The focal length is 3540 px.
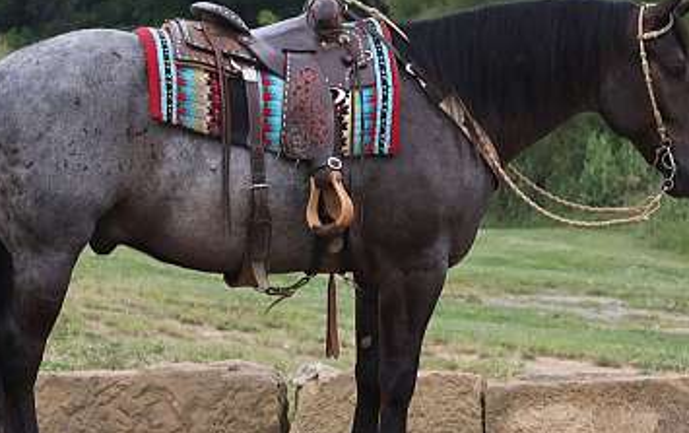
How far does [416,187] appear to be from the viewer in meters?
14.0

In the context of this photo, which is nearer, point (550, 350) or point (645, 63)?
point (645, 63)

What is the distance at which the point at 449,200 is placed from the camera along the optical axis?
46.3ft

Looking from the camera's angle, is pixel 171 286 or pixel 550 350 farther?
pixel 171 286

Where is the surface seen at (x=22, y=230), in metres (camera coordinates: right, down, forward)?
(-1.22, 0.05, 13.43)

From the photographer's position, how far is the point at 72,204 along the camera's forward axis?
43.9 ft

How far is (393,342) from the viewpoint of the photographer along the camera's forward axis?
14.1 metres

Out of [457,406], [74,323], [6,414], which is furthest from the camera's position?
[74,323]

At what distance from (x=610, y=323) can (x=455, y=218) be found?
1403 cm

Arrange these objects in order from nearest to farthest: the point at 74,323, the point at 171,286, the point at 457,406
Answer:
the point at 457,406
the point at 74,323
the point at 171,286

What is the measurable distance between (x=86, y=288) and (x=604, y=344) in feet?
13.7

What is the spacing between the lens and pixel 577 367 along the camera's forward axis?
22.6 metres

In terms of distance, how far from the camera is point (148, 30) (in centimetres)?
1393

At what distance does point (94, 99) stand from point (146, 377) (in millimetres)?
2762

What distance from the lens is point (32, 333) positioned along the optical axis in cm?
1351

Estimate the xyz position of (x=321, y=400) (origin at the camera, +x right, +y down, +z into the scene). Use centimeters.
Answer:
(-11, 84, 1613)

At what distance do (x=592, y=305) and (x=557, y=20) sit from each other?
51.0 feet

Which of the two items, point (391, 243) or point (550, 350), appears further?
point (550, 350)

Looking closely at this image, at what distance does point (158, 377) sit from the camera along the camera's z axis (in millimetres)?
15963

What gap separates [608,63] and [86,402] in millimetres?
2957

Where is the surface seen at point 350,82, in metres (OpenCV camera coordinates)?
(0.02, -0.53, 14.12)

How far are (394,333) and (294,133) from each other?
3.02 feet

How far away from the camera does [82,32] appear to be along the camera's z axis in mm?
13965
